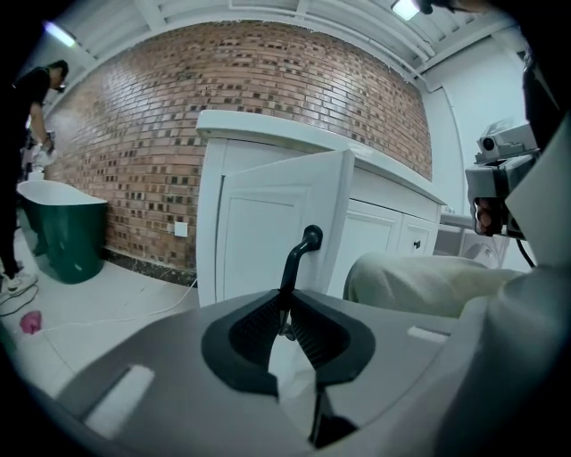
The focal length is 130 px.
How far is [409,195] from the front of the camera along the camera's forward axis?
0.39 meters

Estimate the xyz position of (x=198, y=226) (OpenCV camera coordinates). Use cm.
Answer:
(-22.0, 0.1, 30.3)

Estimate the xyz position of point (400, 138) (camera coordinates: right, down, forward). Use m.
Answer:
(1.022, -0.785, 0.868)

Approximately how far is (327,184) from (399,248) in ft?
1.66

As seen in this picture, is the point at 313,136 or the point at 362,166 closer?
the point at 313,136

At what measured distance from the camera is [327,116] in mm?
752

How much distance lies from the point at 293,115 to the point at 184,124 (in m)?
0.70

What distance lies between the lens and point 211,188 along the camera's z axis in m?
0.29

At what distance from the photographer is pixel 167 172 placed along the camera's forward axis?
0.65 meters

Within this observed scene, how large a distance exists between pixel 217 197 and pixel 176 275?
84.2 cm

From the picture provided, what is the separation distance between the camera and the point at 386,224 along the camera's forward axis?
1.280ft

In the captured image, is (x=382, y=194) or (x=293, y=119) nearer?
(x=382, y=194)

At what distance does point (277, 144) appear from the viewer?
0.29m

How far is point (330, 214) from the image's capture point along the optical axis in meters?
0.11

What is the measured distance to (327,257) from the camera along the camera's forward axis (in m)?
0.11

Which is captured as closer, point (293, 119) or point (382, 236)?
point (382, 236)

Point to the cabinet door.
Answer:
(260,215)

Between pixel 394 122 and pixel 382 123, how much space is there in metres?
0.20
